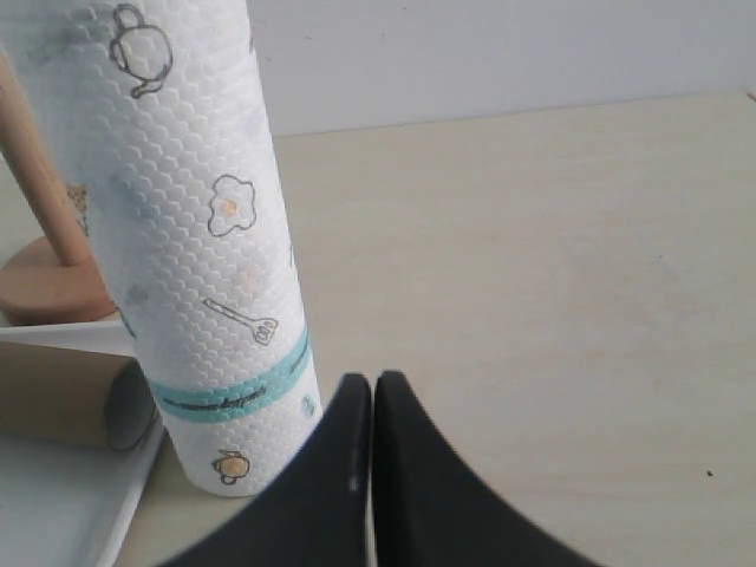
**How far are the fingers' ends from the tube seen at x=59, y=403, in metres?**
~0.260 metres

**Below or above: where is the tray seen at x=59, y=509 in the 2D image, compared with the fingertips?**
below

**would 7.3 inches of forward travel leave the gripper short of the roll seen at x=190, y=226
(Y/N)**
N

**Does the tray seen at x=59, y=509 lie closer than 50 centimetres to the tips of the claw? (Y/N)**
Y

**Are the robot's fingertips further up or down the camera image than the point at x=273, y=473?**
up

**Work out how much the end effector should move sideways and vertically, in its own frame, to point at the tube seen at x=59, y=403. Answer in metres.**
0.166 metres to the left, 0.109 metres down

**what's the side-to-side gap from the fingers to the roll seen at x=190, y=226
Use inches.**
2.6 inches to the left

